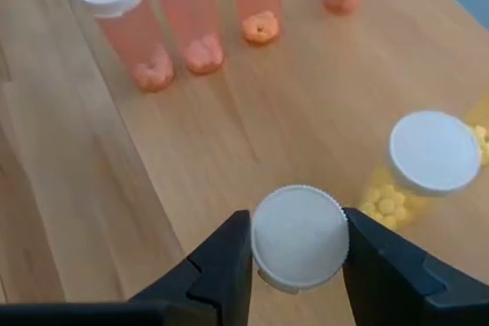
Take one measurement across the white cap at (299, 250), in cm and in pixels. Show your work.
True span ≈ 2.6 cm
Opposite edges: (299, 185), (299, 290)
Span in the image = 290 − 185 = 105 px
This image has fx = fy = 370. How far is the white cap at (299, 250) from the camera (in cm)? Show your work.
Distance = focal length × true span / span in the image = 370 × 2.6 / 105 = 9.2 cm
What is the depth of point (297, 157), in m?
0.178
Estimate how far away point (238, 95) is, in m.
0.193
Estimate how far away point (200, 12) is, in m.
0.163
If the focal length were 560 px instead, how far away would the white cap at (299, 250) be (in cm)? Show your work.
Distance = focal length × true span / span in the image = 560 × 2.6 / 105 = 13.9 cm
